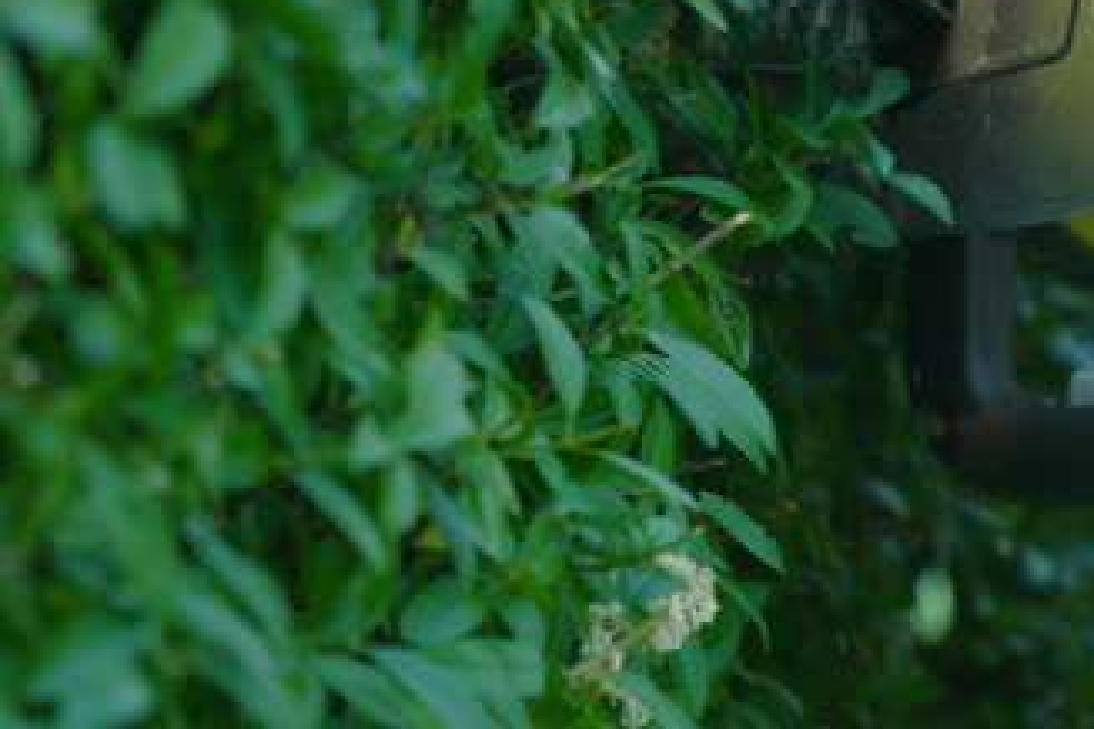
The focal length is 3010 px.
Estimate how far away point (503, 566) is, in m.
0.84
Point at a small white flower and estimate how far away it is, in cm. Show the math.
Position in the image: (684, 603)
Edge pixels: (667, 650), (694, 563)
Size in the image = sqrt((694 - 667)**2 + (650 - 563)**2) = 91 px
Actual size ~ 2.8 cm
Distance from the camera = focal length * actual size / size in the image = 3010 * 2.8 / 91 = 92.6 cm
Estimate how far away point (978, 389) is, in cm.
136.8
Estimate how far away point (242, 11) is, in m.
0.74
